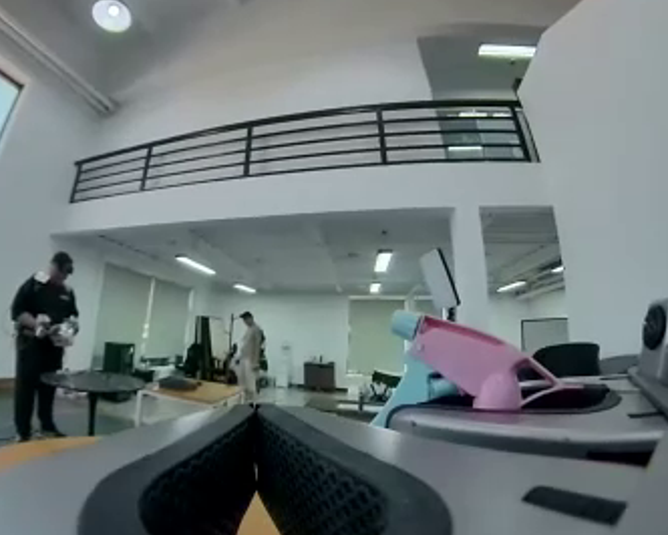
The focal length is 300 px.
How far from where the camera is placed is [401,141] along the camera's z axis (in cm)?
277.8

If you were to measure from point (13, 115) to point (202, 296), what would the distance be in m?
4.947

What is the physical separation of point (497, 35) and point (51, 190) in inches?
231.42

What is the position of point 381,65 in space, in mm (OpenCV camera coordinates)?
(607, -2185, 3014)

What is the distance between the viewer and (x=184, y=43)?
3.239 meters

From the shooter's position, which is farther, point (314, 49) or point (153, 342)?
point (153, 342)

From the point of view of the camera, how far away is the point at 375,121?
9.077ft

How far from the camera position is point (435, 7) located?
287.9 cm

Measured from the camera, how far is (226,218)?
2.615 meters

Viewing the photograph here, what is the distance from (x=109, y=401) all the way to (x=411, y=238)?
180.02 inches

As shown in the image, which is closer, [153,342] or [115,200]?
[115,200]

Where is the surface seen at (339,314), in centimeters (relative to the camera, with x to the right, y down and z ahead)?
(10.9, 91.1, 589.8)

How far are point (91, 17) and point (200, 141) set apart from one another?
2746 mm

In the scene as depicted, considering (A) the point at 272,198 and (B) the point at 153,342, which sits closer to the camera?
(A) the point at 272,198

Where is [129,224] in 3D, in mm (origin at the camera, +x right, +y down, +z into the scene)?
(-2144, -463, 2716)

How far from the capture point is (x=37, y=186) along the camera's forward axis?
2565 millimetres

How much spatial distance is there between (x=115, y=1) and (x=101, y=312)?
4292 mm

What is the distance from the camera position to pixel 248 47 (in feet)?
10.251

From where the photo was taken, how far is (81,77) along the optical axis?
2.703 meters

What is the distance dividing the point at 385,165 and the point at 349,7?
7.459 ft

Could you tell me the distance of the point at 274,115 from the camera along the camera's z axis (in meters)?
3.000
